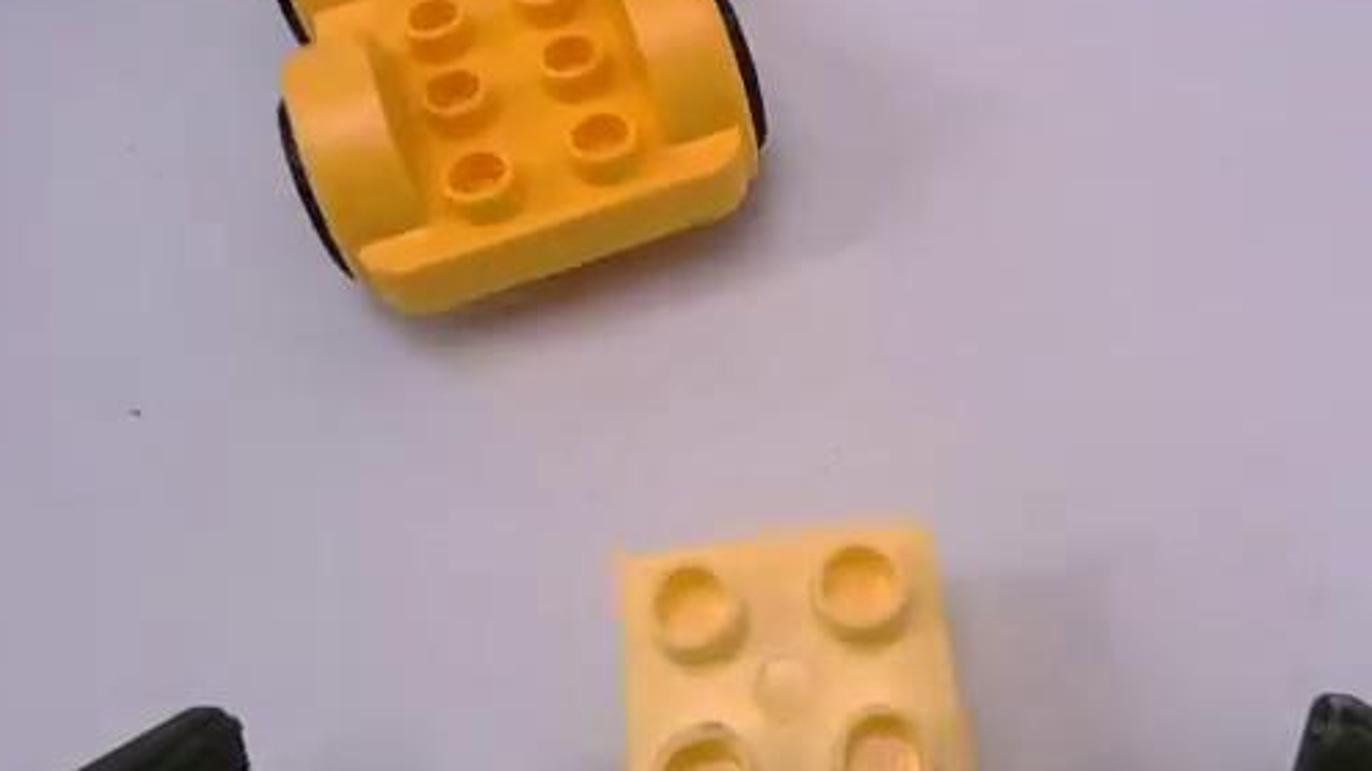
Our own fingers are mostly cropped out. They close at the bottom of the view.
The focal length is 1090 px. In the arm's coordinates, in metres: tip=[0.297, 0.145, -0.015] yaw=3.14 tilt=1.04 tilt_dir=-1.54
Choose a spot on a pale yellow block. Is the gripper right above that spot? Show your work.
Pale yellow block: at (800, 689)
Going straight down, the gripper lands at: (768, 764)
Gap right in the image ≈ 0.002 m
Gap up in the image ≈ 0.006 m
Image right, in the arm's axes = (cos(yaw), sin(yaw)) = (cos(3.14), sin(3.14)) = (-1.000, 0.002)
Image up, in the arm's axes = (-sin(yaw), cos(yaw)) = (-0.002, -1.000)
Move = gap right × image right + gap up × image up = 0.002 × (-1.000, 0.002) + 0.006 × (-0.002, -1.000) = (-0.002, -0.006) m
New position = tip + move = (0.297, 0.145) + (-0.002, -0.006) = (0.295, 0.139) m
Distance to move = √((-0.002)² + (-0.006)²) = 0.006 m
Lined up (within 0.02 m)? 0.006 < 0.02, so yes
